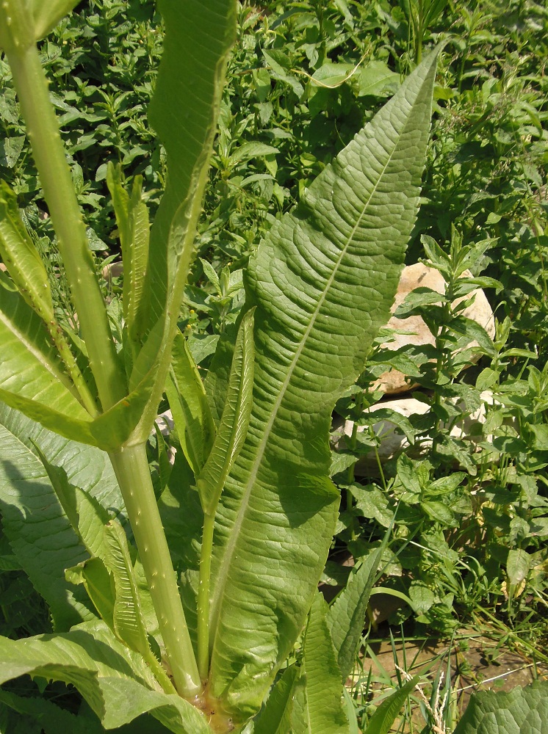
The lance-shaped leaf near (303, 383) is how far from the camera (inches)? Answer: 22.1 in.
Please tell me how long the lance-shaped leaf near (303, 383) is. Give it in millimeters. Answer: 353 mm.
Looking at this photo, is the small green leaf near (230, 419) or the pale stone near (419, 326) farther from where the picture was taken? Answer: The pale stone.
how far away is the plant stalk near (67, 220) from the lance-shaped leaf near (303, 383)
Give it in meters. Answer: 0.169 m.
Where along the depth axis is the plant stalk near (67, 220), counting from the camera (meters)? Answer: 0.445 m.
